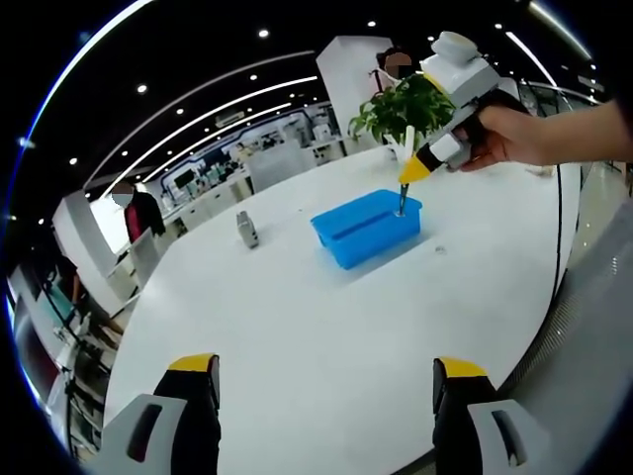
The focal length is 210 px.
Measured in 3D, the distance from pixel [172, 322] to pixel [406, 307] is 46.2 cm.
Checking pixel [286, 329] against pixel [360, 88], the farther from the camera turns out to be pixel [360, 88].
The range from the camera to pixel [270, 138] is 429.3 cm.
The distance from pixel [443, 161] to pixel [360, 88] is 317.6 cm.
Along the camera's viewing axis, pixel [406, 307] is 23.5 cm out.
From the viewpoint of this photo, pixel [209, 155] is 409.6 cm away.
